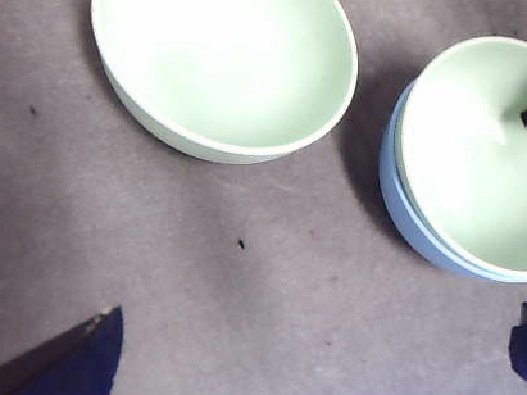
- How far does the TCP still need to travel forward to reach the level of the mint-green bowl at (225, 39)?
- Around 26.0 centimeters to go.
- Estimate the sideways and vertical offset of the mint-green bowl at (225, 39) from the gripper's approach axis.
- It's 5.9 centimeters left and 4.3 centimeters up.
